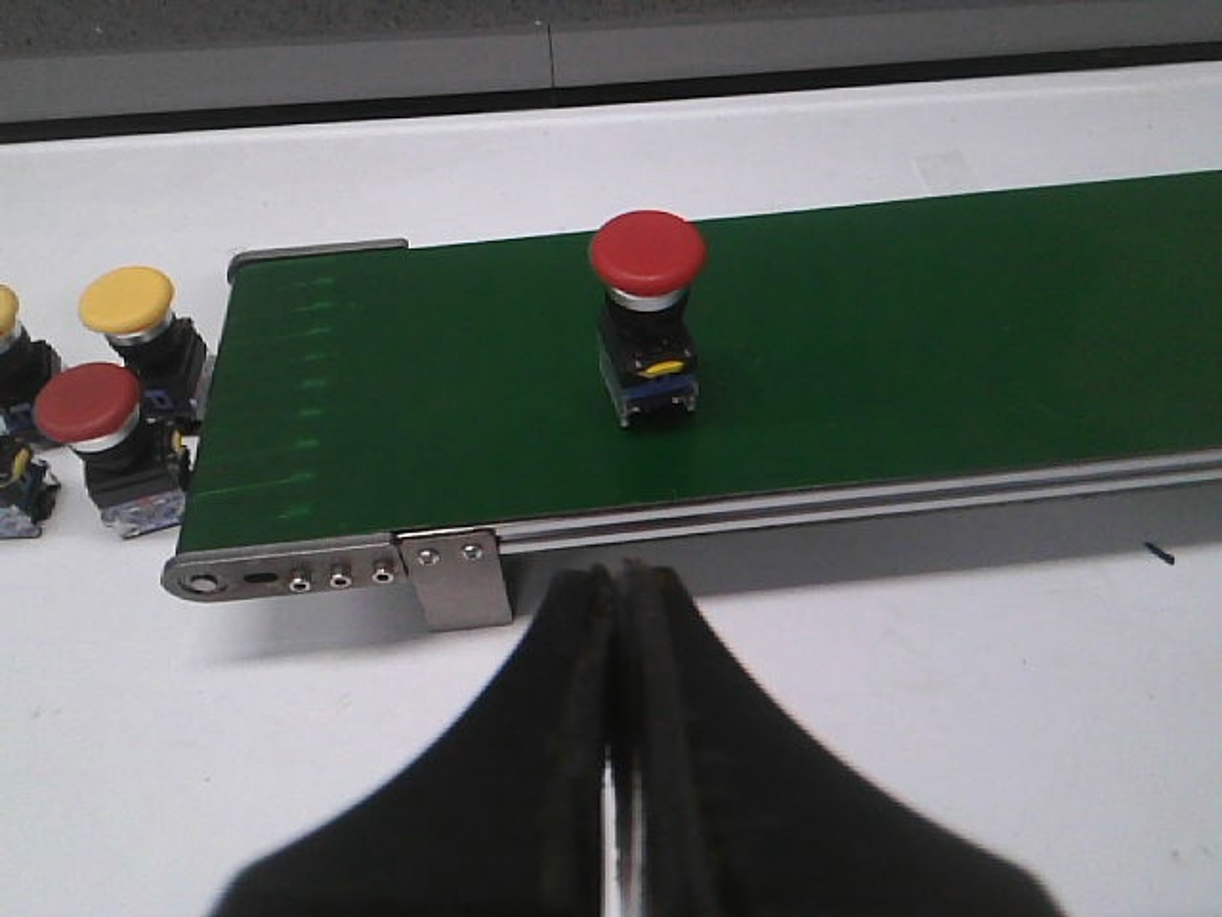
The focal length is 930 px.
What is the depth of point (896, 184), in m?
0.552
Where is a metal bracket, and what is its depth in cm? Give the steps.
Position in the image: (463, 579)
Endpoints: (413, 588), (501, 572)
Span in the image = √((501 - 413)² + (588 - 572)²) = 89 px
True span ≈ 3.4 cm
Depth = focal length × true span / span in the image = 930 × 3.4 / 89 = 35.5 cm
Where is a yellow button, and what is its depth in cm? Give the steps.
Position in the image: (134, 321)
Endpoints: (79, 301), (172, 301)
Span in the image = 172 - 79 = 93 px
True span ≈ 3.8 cm
Depth = focal length × true span / span in the image = 930 × 3.8 / 93 = 38.0 cm
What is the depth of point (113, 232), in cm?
53.8
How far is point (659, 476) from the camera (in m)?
0.340
